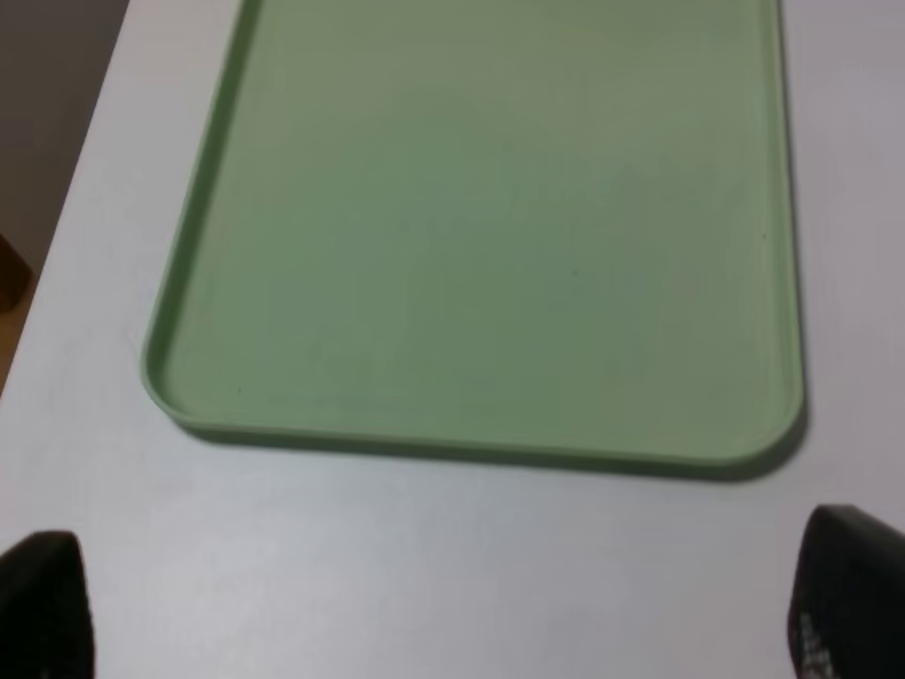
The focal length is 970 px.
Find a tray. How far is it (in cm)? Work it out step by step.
Position in the image: (486, 224)
Edge pixels: (183, 219), (792, 219)
Apparent span = 792 - 183 = 609 px
Physical span ≈ 26.9 cm
Distance from the camera = focal length × physical span / apparent span = 970 × 26.9 / 609 = 42.8 cm
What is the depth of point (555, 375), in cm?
39.7
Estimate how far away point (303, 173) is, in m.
0.467
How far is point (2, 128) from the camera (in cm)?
102.9
